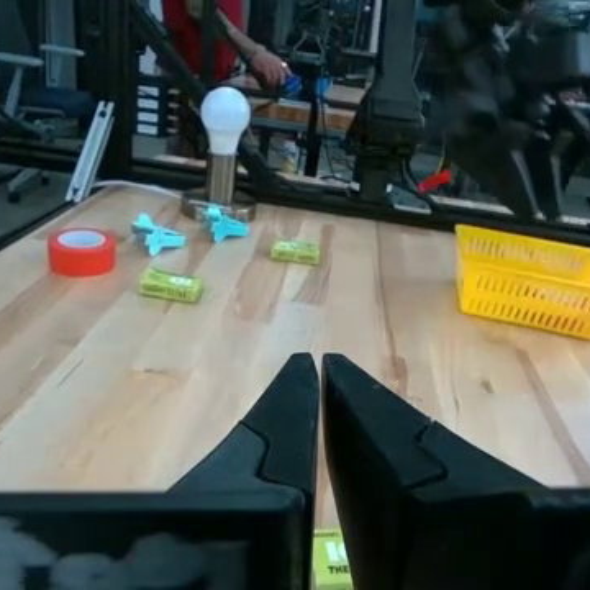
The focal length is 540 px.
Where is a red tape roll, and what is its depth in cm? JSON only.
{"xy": [81, 248], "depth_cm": 48.2}
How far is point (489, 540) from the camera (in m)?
0.04
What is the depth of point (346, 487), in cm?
8.6
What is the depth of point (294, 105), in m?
1.71
